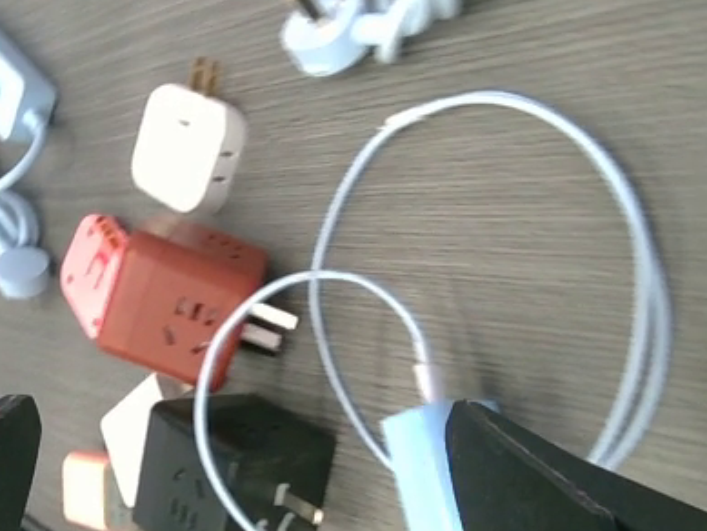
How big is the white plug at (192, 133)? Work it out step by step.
Physical span: about 7.5 cm
Edges: (168, 207), (216, 63)
Span in pixels = sqrt((216 - 168)^2 + (207 - 63)^2) = 152 px
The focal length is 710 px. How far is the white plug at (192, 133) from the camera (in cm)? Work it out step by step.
Depth = focal length * physical span / span in pixels = 710 * 7.5 / 152 = 35.0 cm
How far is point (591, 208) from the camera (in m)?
0.229
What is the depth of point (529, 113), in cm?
24.3
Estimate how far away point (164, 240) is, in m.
0.291
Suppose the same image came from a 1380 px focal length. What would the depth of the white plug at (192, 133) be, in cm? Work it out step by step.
Depth = focal length * physical span / span in pixels = 1380 * 7.5 / 152 = 68.1 cm
